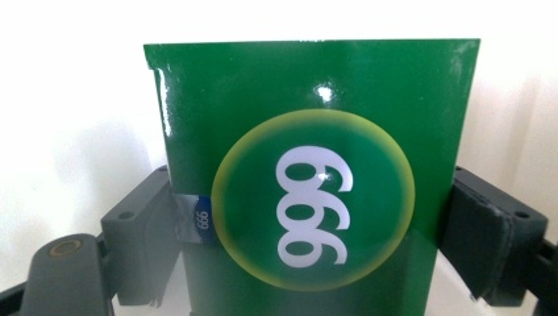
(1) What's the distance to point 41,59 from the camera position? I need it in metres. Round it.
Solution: 0.15 metres.
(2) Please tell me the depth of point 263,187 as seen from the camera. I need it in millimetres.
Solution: 75 millimetres from the camera.
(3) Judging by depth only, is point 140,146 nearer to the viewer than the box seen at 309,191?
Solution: no
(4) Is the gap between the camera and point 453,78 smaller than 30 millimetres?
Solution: no
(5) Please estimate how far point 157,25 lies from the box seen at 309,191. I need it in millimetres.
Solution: It's about 116 millimetres.
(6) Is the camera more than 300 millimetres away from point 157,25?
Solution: no
